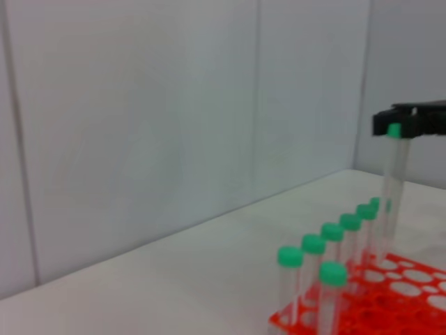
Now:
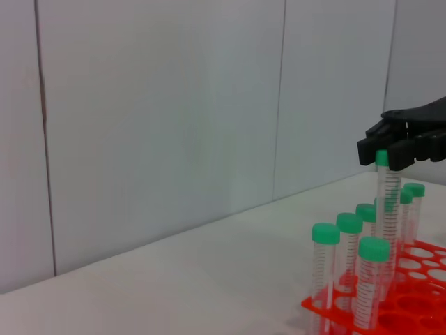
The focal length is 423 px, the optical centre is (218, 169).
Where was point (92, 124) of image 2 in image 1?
[71, 139]
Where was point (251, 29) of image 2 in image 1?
[230, 38]
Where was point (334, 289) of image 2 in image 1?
[300, 305]
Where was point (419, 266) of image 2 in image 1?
[382, 278]
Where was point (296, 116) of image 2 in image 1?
[275, 120]
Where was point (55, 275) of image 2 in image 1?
[37, 284]
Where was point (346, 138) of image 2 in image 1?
[325, 139]
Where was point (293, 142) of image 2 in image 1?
[272, 145]
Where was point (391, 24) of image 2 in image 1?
[370, 25]
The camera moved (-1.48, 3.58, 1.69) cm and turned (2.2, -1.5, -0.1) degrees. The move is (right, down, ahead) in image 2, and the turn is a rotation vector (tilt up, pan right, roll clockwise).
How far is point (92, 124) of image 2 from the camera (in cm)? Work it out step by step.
Same point in image 1: (71, 139)
Lens distortion: small
With the camera's turn undone = (71, 139) rotated by (-2.2, 1.5, 0.1) degrees = (84, 155)
Parallax in y = 155 - 124 = 31 px
Pixels from centre = 155 - 169 = -14 px
Depth = (focal length · move down - pixels from centre · move ahead) / parallax = (423 · 3.58 - (-14) · 1.69) / 31 = (1514.34 - (-23.66)) / 31 = 1538 / 31 = 49.6 cm
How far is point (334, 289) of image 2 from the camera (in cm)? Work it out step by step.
Same point in image 1: (300, 305)
Lens distortion: small
With the camera's turn undone = (300, 305) rotated by (-2.2, 1.5, 0.1) degrees = (312, 324)
Parallax in y = 324 - 289 = 35 px
Pixels from centre = 324 - 169 = 155 px
Depth = (focal length · move down - pixels from centre · move ahead) / parallax = (423 · 3.58 - 155 · 1.69) / 35 = (1514.34 - 261.95) / 35 = 1252.39 / 35 = 35.8 cm
